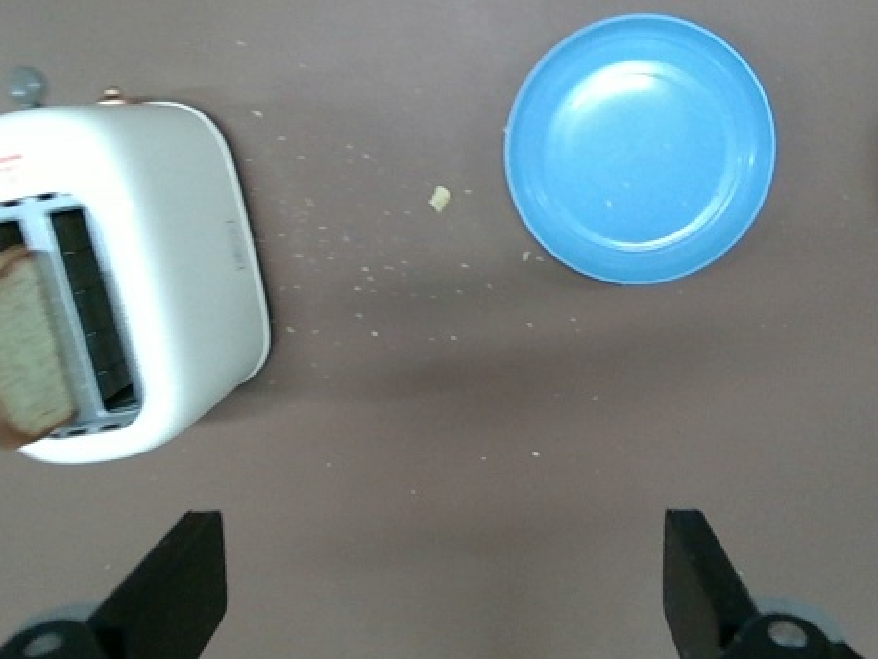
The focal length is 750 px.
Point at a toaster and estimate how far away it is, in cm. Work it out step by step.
Position in the image: (118, 187)
Endpoints: (60, 107), (151, 448)
Size in pixels = √((151 - 60)² + (448 - 107)²) = 353 px
Real size ≈ 21.5 cm
Depth = focal length · real size / size in pixels = 750 · 21.5 / 353 = 45.7 cm
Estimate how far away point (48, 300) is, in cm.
45.3
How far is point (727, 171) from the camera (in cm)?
56.3
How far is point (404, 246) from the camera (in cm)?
59.7
